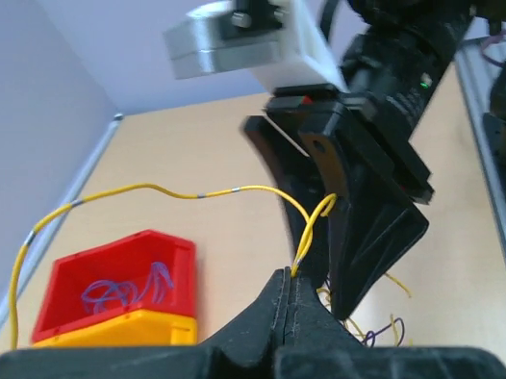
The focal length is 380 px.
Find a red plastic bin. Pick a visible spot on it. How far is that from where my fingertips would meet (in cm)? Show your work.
Where the fingertips would meet: pixel (292, 277), depth ≈ 14.9 cm
Red plastic bin: pixel (126, 259), depth ≈ 51.2 cm
Ahead = object depth - fingertip depth = 51.2 - 14.9 = 36.3 cm
Right of the fingertips ≈ -24.2 cm
Down from the fingertips ≈ 1.5 cm
Total distance = sqrt(ahead^2 + right^2 + down^2) = sqrt(36.3^2 + (-24.2)^2 + 1.5^2) = 43.7 cm
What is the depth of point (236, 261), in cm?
52.6
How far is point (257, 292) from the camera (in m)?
0.487
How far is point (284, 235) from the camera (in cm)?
53.4
